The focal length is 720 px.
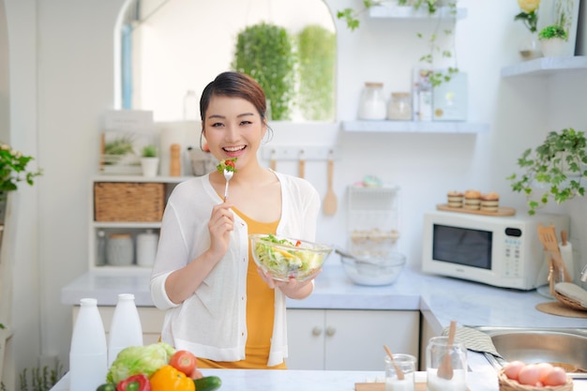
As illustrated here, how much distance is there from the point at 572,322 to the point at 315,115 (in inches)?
64.6

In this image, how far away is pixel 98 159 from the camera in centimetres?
347

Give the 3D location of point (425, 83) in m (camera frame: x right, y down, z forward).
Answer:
(0.62, -0.53, 3.42)

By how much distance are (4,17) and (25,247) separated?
1073 mm

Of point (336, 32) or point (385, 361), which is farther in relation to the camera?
point (336, 32)

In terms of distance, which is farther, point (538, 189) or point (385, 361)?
point (538, 189)

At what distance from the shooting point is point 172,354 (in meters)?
1.51

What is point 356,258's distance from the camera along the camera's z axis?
3.09 metres

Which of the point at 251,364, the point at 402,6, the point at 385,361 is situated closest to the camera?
the point at 385,361

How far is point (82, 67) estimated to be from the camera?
11.3 feet

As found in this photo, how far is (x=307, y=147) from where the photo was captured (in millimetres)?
3492

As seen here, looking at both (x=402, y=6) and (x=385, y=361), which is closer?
(x=385, y=361)

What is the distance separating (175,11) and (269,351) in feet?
7.42

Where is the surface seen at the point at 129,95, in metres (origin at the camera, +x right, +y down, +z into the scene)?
(-0.84, -0.51, 3.69)

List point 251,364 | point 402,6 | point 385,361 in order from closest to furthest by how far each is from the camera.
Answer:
point 385,361 < point 251,364 < point 402,6

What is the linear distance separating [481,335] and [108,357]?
1.16 meters

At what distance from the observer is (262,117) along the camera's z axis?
2.02m

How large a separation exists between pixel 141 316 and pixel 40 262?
85cm

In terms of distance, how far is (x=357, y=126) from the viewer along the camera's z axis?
333 centimetres

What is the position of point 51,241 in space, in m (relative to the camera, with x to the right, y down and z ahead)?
(-1.17, 0.22, 3.49)

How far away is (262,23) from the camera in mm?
3479

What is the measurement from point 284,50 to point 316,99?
304 millimetres

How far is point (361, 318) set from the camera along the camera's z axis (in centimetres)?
294
